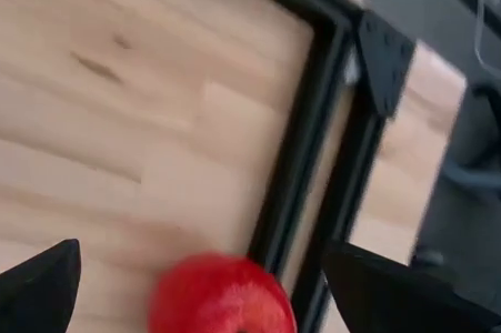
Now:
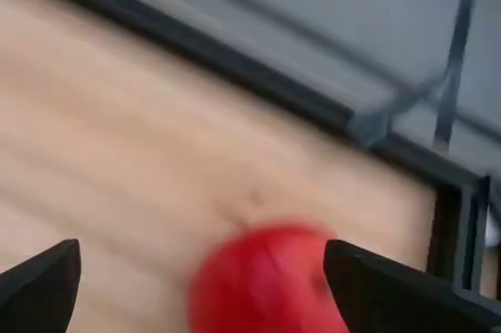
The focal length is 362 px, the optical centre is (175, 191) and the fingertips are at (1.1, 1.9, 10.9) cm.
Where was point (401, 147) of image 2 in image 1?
out of view
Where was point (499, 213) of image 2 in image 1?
[361, 49]
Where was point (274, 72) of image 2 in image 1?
out of view
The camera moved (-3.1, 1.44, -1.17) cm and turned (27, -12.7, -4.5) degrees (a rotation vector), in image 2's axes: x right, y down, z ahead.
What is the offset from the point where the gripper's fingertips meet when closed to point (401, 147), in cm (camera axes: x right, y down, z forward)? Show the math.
Same point in image 1: out of view, so can't triangulate
Depth by eye ≈ 24.3 cm
Right of the camera ≈ 15.4 cm
Down from the camera ≈ -3.0 cm
Offset = (right, down, depth) − fingertips = (15.4, -3.0, 24.3) − (1.1, 1.9, 10.9) = (14.3, -4.9, 13.4) cm
Between the fingers? no
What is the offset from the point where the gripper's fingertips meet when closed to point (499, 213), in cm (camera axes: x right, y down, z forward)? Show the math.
Same point in image 1: (361, 49)
Lens distortion: small
With the camera's turn undone = (361, 49) rotated by (-27, 12.7, 4.5) degrees = (466, 239)
Disparity in x = 466 − 499 = -33 px
Pixels from centre = 466 − 175 = 291 px
Depth = (focal length × move right − pixels from centre × move ahead) / disparity = (362 × (-3.1) − 291 × (-1.17)) / (-33) = (-1122.2 − (-340.47)) / (-33) = -781.73 / (-33) = 23.7 cm
Right of the camera ≈ 21.5 cm
Down from the camera ≈ 1.5 cm
Offset = (right, down, depth) − fingertips = (21.5, 1.5, 23.7) − (1.1, 1.9, 10.9) = (20.4, -0.4, 12.8) cm
Between the fingers? no
